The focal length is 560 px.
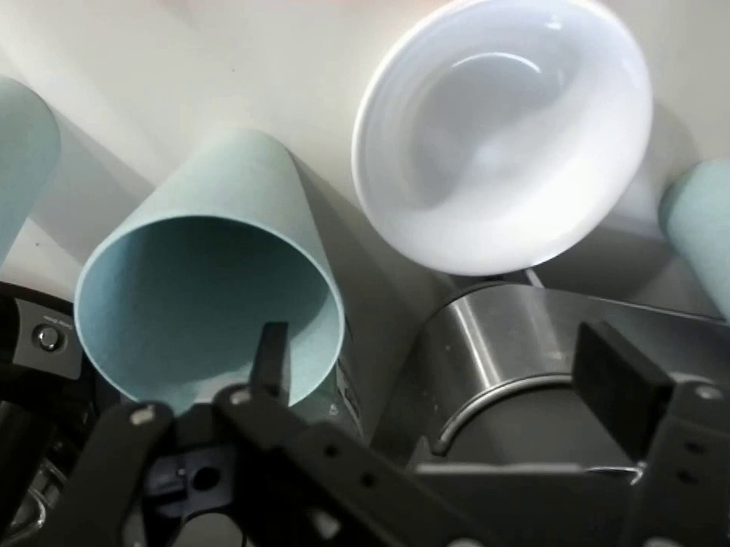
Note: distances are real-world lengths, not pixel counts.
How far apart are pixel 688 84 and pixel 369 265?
0.602 ft

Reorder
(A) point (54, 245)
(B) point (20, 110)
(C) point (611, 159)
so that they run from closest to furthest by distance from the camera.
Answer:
(B) point (20, 110)
(C) point (611, 159)
(A) point (54, 245)

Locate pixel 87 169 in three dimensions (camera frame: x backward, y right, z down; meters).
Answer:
(-0.280, -0.144, -0.054)

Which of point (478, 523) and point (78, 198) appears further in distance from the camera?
point (78, 198)

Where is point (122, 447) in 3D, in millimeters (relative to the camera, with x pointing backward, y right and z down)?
(-96, -43, 31)

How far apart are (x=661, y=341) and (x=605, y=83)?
12.1cm

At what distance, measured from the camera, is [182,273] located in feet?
0.761

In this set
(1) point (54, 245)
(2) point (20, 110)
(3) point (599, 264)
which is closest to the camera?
(2) point (20, 110)

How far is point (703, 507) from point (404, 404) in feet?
0.723

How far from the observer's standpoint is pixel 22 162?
219 millimetres

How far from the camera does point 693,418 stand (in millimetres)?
110

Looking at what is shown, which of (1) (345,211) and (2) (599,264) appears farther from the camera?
(2) (599,264)

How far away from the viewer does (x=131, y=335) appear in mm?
184

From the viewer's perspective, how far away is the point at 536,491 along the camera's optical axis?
0.093 metres

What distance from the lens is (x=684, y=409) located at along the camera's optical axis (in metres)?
0.115

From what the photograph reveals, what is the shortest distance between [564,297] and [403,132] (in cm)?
11.3

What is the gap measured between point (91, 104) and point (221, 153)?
3.50 inches

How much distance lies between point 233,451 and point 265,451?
0.018 meters

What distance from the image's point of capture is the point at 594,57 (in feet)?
0.819

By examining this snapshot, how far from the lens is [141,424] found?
10.2 centimetres

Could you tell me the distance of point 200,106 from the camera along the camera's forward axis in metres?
0.268

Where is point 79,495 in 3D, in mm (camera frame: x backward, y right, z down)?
(-85, -45, 35)

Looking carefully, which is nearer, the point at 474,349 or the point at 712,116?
the point at 474,349
